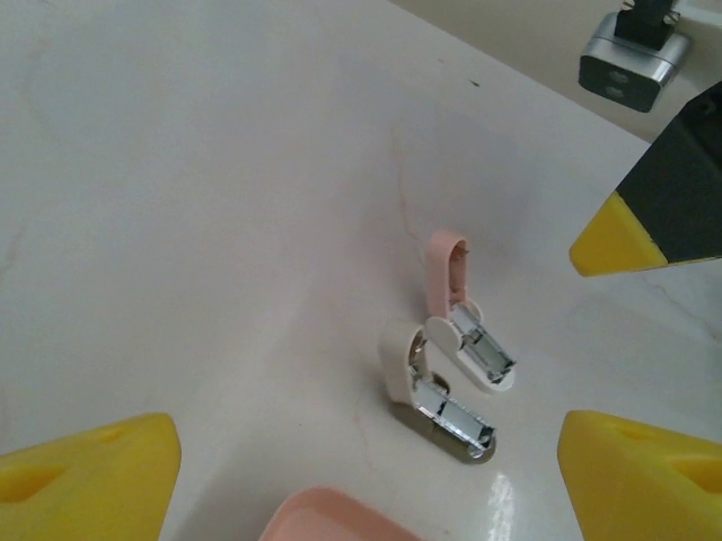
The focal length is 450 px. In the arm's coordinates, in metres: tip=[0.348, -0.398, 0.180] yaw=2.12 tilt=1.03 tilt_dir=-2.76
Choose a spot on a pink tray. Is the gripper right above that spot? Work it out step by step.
Pink tray: pixel (319, 513)
Where the gripper would land: (299, 491)
Error right in the picture ~ 0.015 m
Error up in the picture ~ -0.006 m
Picture right, in the arm's axes = (cos(yaw), sin(yaw)) = (cos(2.12), sin(2.12)) = (-0.522, 0.853)
Picture up, in the arm's axes = (-sin(yaw), cos(yaw)) = (-0.853, -0.522)
Move = error right * picture right + error up * picture up = 0.015 * (-0.522, 0.853) + (-0.006) * (-0.853, -0.522) = (-0.003, 0.016) m
Target = tip + move = (0.348, -0.398) + (-0.003, 0.016) = (0.345, -0.382) m
Distance to move = sqrt((-0.003)**2 + 0.016**2) = 0.016 m
Lined up (within 0.02 m)? 0.016 < 0.02, so yes
